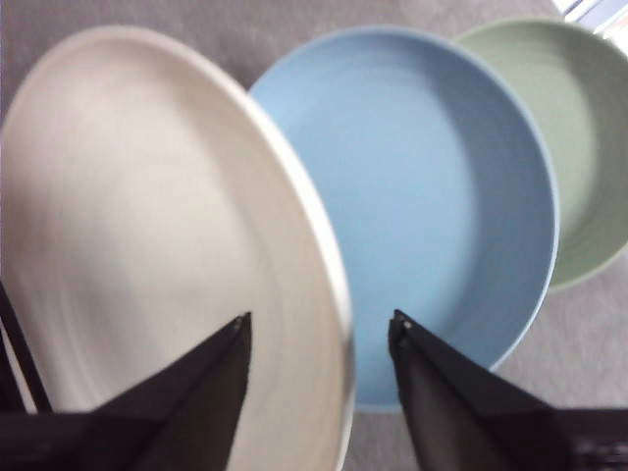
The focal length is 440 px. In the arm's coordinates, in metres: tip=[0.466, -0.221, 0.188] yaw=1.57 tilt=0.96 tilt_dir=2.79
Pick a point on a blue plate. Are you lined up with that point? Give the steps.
Blue plate: pixel (432, 196)
Going straight down, the gripper lands at: (308, 335)
Error right in the picture: about 0.088 m
Error up in the picture: about 0.099 m
Picture right, in the arm's axes = (cos(yaw), sin(yaw)) = (cos(1.57), sin(1.57)) = (0.001, 1.000)
Picture up, in the arm's axes = (-sin(yaw), cos(yaw)) = (-1.000, 0.001)
Move = error right * picture right + error up * picture up = 0.088 * (0.001, 1.000) + 0.099 * (-1.000, 0.001) = (-0.099, 0.088) m
New position = tip + move = (0.466, -0.221) + (-0.099, 0.088) = (0.367, -0.133) m
Distance to move = sqrt((-0.099)^2 + 0.088^2) = 0.132 m
Lined up (within 0.02 m)? 0.132 >= 0.02, so no
